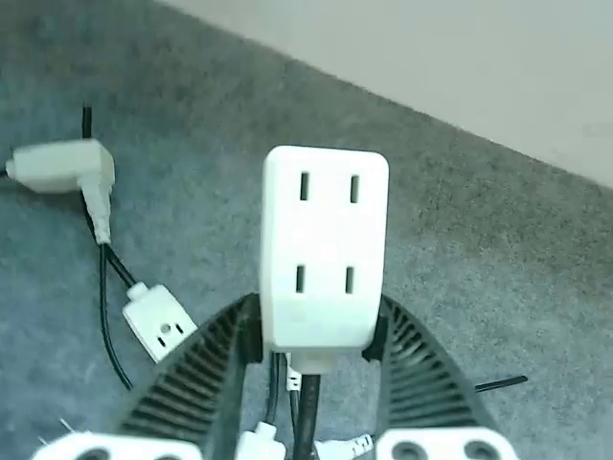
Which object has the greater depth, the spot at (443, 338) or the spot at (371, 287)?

The spot at (443, 338).

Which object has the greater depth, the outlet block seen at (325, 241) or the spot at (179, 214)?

The spot at (179, 214).

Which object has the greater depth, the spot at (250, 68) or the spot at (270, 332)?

The spot at (250, 68).

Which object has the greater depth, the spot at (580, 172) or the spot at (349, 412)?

The spot at (580, 172).

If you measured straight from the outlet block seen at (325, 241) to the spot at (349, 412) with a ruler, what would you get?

Around 209 millimetres.

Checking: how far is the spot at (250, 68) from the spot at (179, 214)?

Around 132 millimetres.

